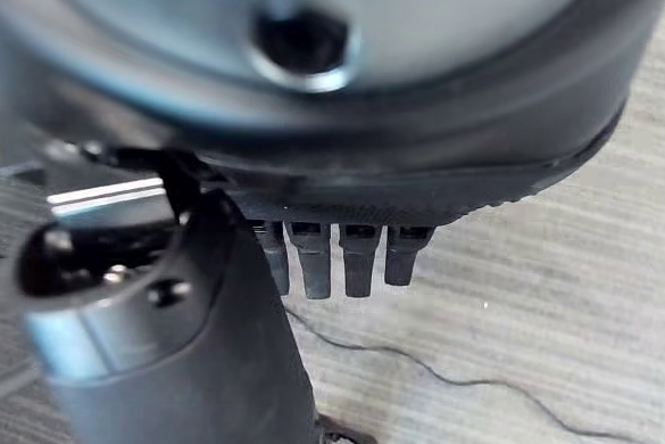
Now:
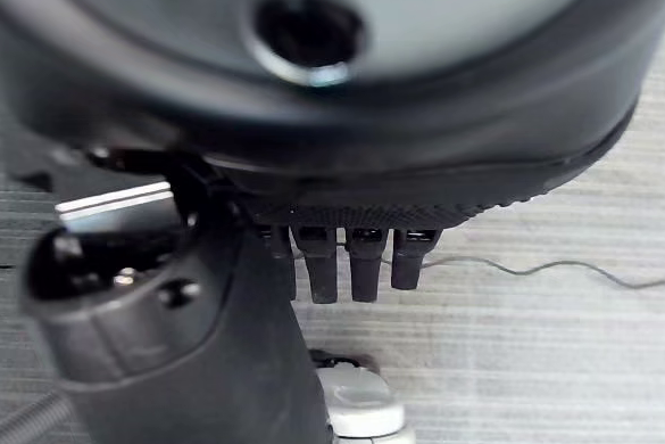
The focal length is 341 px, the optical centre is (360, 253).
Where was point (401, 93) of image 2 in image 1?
moved
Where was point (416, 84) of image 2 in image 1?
moved
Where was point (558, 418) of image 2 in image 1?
out of view
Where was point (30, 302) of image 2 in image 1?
on the gripper
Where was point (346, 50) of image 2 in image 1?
moved
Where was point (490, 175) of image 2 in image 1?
on the gripper
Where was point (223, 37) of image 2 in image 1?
moved
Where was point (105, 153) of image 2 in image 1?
moved
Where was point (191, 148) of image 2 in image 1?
on the gripper
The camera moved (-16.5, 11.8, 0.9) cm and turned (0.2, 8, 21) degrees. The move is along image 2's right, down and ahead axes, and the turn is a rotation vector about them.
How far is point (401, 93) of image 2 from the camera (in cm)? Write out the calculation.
In image 1: it moved, so can't triangulate
Estimated depth ≈ 5.5 cm
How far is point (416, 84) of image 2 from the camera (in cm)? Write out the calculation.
In image 1: it moved, so can't triangulate
Estimated depth ≈ 5.4 cm
